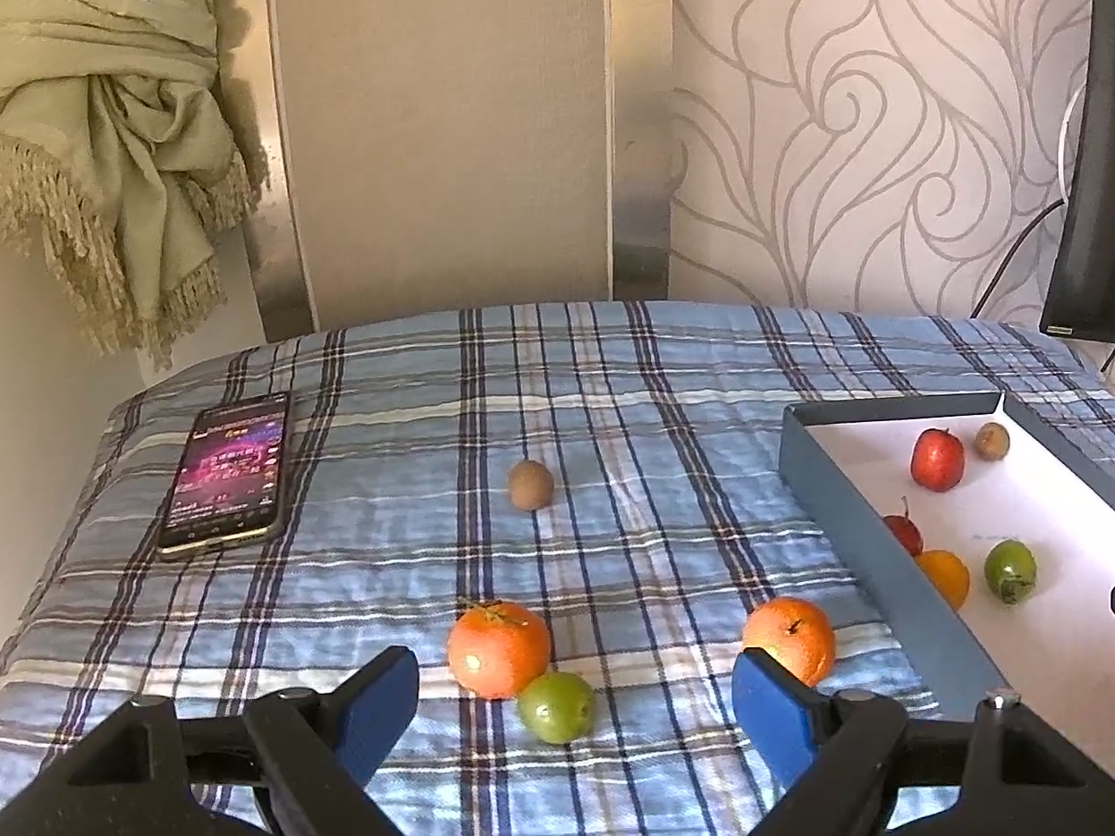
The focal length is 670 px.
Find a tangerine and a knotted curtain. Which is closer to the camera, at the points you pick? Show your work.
Tangerine: at (499, 647), depth ≈ 23.8 cm
Knotted curtain: at (105, 149), depth ≈ 34.9 cm
Compare the depths: 23.8 < 34.9
Closer: tangerine
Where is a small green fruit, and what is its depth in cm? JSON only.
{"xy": [557, 705], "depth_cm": 22.8}
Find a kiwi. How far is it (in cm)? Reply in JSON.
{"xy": [532, 485], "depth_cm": 33.9}
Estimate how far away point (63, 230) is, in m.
0.331
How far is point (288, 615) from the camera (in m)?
0.285
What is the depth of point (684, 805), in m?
0.208
